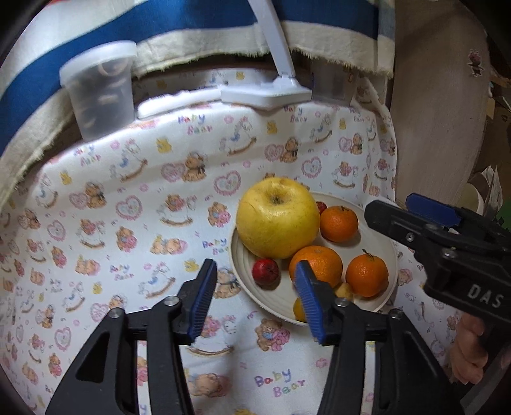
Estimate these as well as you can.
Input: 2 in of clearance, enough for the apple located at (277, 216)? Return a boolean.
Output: False
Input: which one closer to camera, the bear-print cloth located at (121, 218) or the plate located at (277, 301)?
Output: The plate
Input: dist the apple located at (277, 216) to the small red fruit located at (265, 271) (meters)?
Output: 0.053 m
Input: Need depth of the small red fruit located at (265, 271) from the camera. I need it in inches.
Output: 7.0 in
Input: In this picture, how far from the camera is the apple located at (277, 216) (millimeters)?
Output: 173 mm
